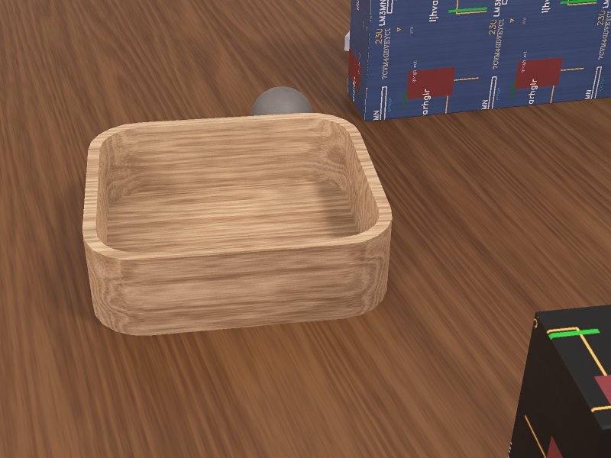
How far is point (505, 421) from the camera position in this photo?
0.535 m

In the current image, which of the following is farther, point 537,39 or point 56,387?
point 537,39

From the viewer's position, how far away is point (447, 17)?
31.03 inches

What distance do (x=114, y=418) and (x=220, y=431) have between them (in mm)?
60

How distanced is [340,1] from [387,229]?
0.528m

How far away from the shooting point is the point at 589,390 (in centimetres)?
31.7

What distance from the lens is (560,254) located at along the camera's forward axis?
0.668m

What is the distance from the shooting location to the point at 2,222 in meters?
0.692

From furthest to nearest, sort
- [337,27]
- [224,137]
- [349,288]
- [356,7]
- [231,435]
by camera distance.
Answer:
[337,27] > [356,7] > [224,137] > [349,288] > [231,435]

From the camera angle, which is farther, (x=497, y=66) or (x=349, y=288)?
(x=497, y=66)

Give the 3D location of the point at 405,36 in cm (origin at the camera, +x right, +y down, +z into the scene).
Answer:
(8.2, -15.8, 78.9)

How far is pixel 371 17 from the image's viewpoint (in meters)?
0.772

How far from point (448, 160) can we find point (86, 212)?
308mm

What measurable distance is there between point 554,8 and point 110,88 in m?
0.395

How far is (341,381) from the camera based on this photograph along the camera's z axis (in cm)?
56.0

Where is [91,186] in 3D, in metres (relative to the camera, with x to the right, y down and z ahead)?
(-0.139, -0.028, 0.625)

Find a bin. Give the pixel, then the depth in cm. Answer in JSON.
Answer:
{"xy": [234, 206], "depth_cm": 70.7}

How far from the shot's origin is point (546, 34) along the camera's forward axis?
0.818 meters
